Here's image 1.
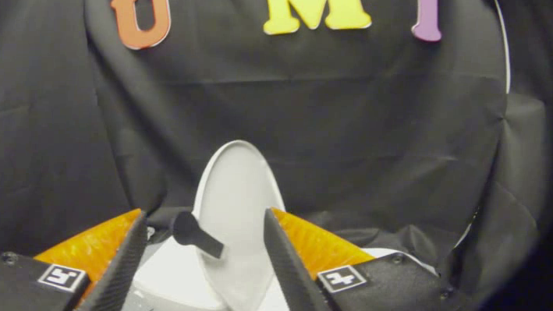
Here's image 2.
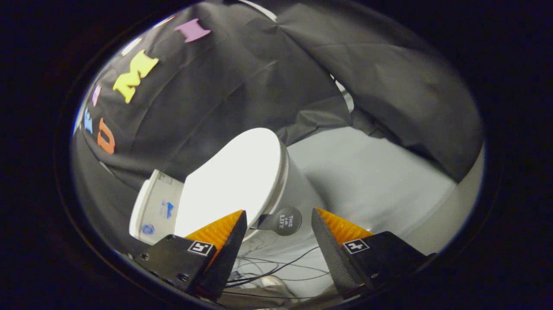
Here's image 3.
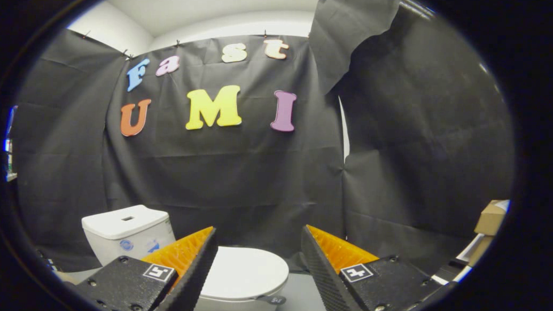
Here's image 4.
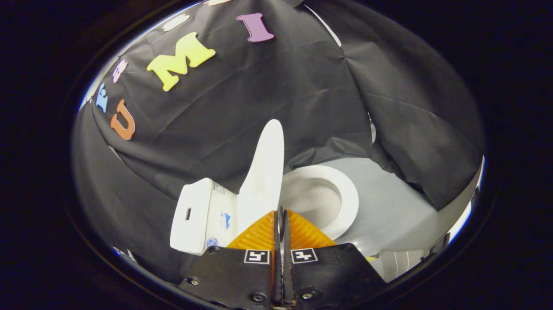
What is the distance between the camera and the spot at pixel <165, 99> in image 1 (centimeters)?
99.7
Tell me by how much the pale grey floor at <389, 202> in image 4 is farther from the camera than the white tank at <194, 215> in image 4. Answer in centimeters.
21.5
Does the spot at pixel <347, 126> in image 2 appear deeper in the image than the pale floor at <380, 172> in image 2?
yes
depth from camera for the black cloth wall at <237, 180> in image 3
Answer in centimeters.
108.2
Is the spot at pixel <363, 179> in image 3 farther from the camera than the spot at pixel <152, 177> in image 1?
no
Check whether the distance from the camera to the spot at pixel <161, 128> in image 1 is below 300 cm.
yes
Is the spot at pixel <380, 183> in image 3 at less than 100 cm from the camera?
yes
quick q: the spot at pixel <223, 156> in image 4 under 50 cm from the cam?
no
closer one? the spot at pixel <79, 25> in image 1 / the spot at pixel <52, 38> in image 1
spot at pixel <52, 38> in image 1
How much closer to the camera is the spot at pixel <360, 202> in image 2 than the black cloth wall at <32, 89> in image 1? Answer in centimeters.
12.1
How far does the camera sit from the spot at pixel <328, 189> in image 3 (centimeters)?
101.2
